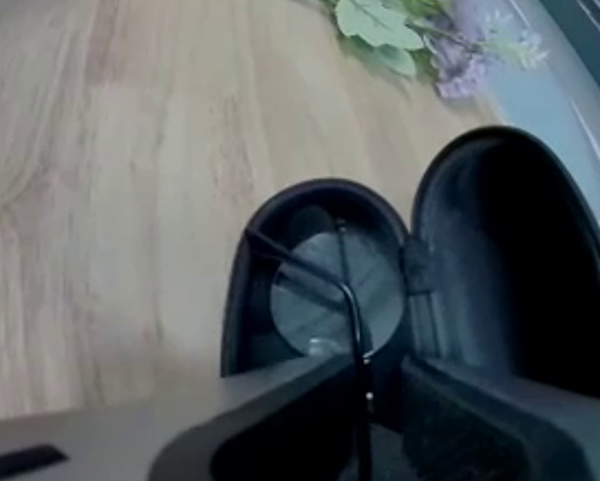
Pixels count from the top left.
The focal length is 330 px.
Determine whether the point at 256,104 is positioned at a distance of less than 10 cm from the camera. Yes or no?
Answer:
no
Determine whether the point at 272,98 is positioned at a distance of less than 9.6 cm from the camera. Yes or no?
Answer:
no
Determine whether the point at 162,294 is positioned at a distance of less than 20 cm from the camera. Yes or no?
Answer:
yes
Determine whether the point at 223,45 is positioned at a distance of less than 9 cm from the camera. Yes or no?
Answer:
no
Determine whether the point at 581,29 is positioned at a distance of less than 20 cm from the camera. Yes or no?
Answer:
no
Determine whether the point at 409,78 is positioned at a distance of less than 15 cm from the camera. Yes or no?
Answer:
no
